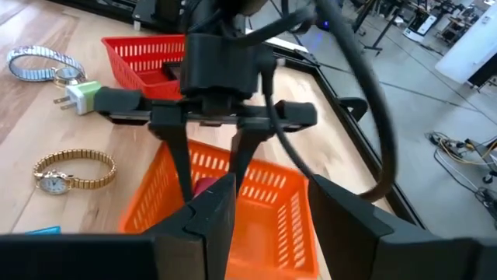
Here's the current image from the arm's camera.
Is there more horizontal room between the gold watch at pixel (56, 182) and the left edge of the photo than between it and the right edge? Answer: no
If the gold watch were pushed to the left in the image, would it end up nearer the photo's centre? Answer: no
